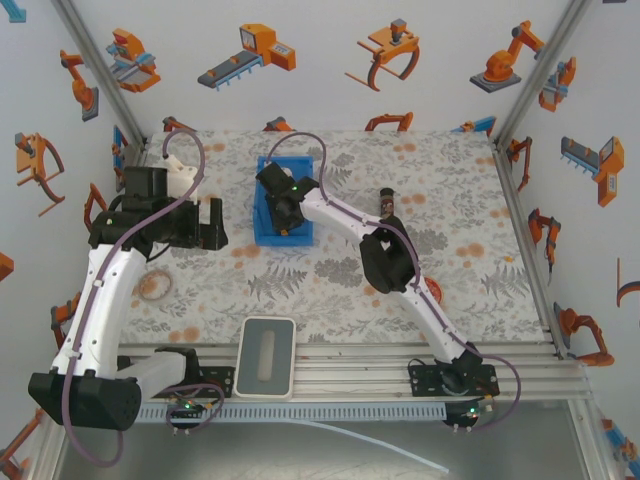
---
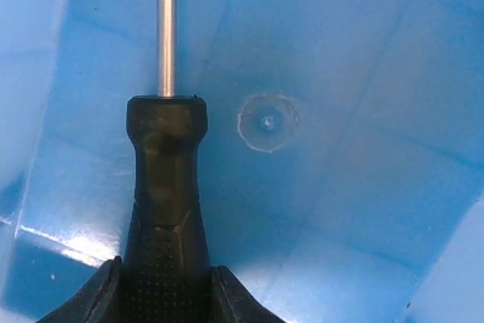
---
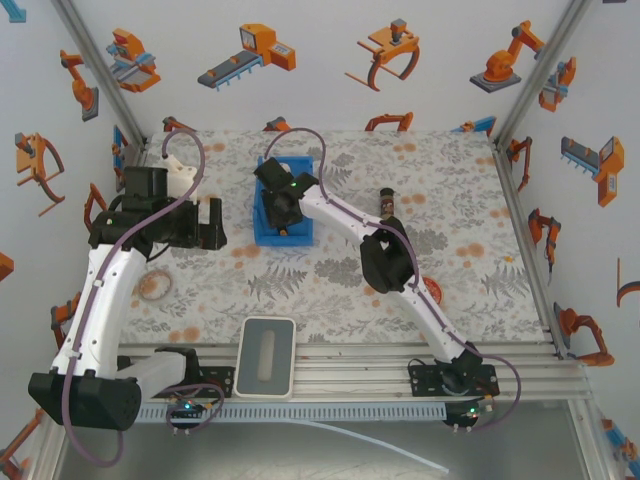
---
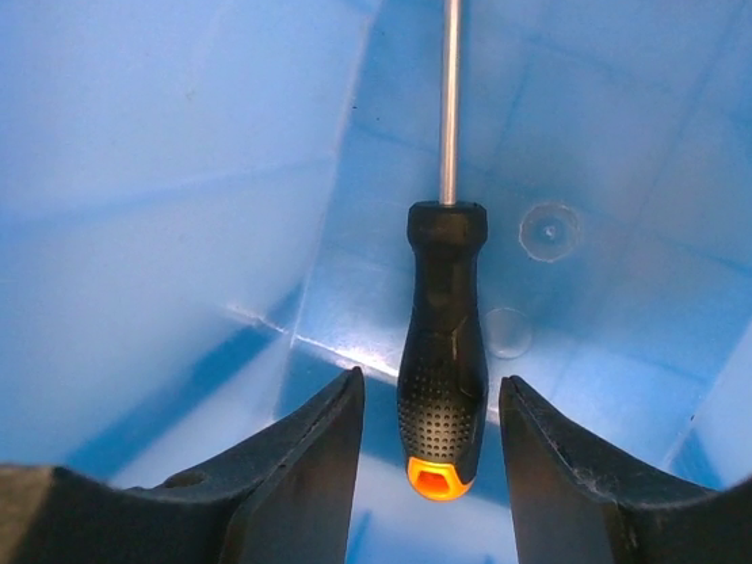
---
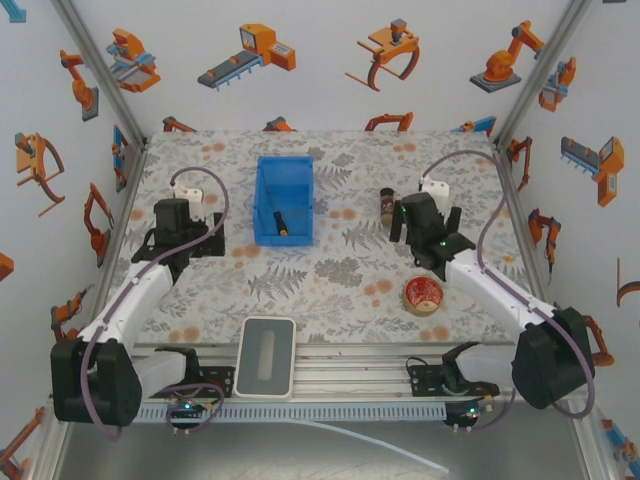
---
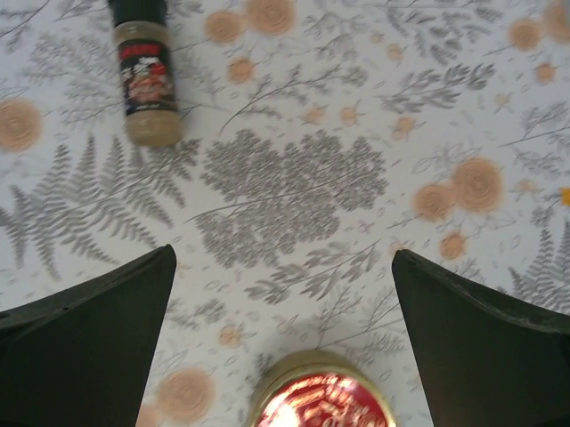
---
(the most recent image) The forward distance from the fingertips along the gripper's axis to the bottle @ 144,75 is 5.4 in.
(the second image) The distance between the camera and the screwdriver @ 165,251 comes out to 4.9 in.
